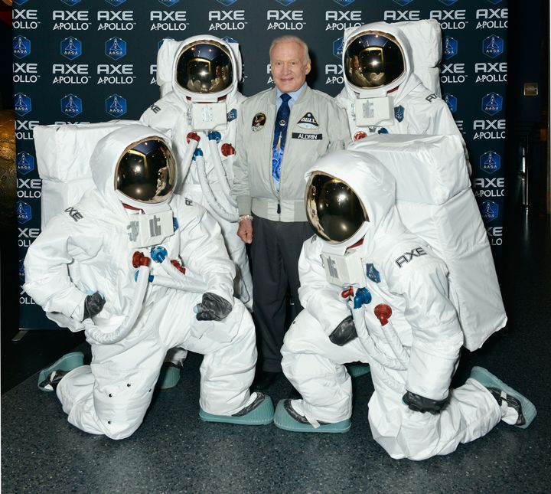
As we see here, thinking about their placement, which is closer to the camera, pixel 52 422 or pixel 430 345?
pixel 430 345

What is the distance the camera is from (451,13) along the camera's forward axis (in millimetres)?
3453

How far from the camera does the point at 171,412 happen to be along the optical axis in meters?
2.69

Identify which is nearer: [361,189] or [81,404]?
[361,189]

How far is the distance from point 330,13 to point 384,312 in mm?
2024

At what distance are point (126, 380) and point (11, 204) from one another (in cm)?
317

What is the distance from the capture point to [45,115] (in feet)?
12.0

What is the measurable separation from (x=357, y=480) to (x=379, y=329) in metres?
0.53

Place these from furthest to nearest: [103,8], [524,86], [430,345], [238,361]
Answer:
[524,86] > [103,8] > [238,361] > [430,345]

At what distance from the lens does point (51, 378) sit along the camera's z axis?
9.43 ft

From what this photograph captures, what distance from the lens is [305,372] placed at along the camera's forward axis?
243cm

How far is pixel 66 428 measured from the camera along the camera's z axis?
2553 millimetres

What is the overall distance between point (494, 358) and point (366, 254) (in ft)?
4.71

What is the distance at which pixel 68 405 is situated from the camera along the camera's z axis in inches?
103

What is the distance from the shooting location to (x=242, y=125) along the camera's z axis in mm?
2924

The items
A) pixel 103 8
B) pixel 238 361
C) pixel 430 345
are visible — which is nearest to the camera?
pixel 430 345

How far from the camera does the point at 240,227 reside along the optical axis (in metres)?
2.94

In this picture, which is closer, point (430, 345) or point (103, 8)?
point (430, 345)

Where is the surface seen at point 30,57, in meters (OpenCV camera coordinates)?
(-1.42, -1.10, 3.61)

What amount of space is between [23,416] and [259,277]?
3.92 feet

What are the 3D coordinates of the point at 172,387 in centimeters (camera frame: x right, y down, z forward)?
(-49, 67, 296)

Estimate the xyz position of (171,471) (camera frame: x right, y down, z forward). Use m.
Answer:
(-0.37, 0.80, 2.21)

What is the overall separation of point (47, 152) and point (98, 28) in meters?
1.18
